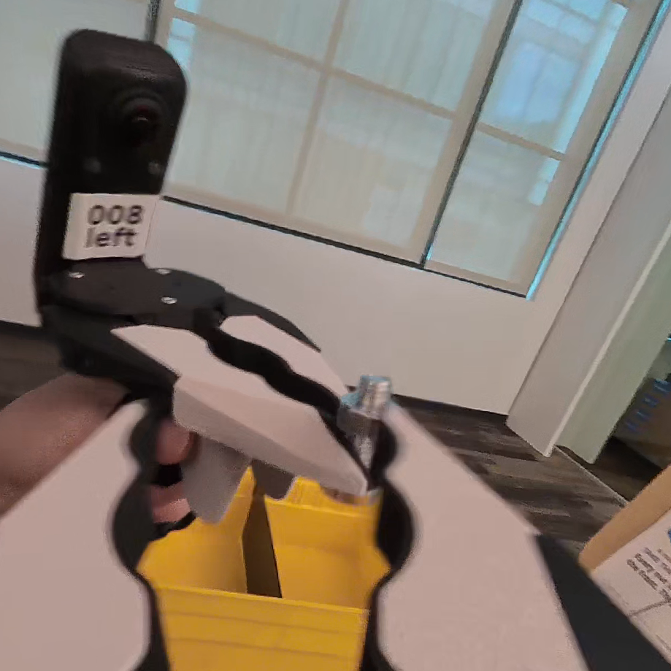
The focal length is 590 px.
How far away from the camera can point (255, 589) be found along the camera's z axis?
1.554ft

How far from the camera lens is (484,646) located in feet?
0.228

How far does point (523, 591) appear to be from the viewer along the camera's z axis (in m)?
0.079

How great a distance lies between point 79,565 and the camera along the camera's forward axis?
77 mm

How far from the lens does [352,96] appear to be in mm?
2984

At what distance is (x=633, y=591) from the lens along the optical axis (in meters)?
0.405

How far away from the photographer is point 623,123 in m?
3.407

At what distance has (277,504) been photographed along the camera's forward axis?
57.2 cm

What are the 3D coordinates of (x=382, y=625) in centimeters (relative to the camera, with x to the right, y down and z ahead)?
(0.6, 3.8, 7.2)

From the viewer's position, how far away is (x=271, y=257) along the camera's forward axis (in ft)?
9.869

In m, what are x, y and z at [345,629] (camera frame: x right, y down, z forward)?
(0.007, 0.209, 0.383)
